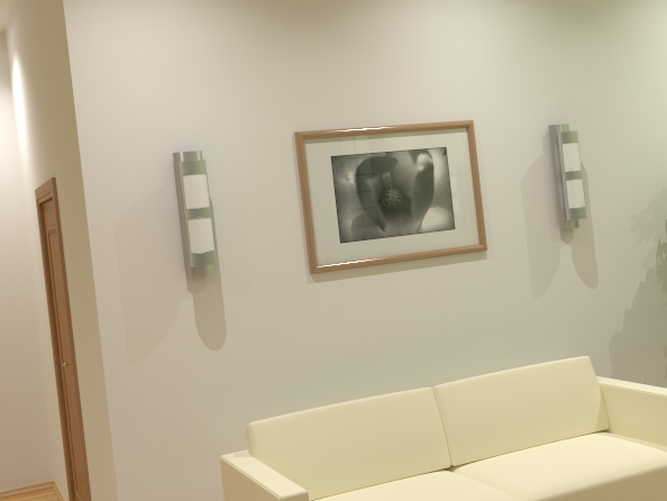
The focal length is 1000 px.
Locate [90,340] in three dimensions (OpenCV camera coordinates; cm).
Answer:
(-115, 43, 488)

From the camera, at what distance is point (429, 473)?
4666mm

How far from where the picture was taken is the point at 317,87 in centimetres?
493

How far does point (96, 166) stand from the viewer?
455 centimetres

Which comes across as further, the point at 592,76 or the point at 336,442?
the point at 592,76

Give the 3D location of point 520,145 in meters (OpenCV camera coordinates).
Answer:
(1.02, -0.57, 5.35)

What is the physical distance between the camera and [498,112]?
5.30 meters

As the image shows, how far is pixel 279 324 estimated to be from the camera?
4851 mm

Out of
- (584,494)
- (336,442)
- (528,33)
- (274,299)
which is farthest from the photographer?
(528,33)

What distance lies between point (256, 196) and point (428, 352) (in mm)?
1206

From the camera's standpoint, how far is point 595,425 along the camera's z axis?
197 inches

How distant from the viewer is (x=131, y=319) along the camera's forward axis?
4.61m

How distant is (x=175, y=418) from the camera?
4.67m

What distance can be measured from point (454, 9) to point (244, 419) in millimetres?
2365

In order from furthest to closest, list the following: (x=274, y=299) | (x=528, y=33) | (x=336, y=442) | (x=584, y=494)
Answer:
(x=528, y=33)
(x=274, y=299)
(x=336, y=442)
(x=584, y=494)

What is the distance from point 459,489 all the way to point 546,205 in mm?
1791

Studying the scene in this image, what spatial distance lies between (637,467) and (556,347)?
1153mm

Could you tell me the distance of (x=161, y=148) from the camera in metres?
4.66

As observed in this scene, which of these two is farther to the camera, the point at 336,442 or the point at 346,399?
the point at 346,399

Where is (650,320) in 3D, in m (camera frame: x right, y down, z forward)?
(1.84, 0.41, 5.65)

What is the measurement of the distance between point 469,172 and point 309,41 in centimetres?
109

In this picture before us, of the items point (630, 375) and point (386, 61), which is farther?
point (630, 375)

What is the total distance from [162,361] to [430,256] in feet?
4.72
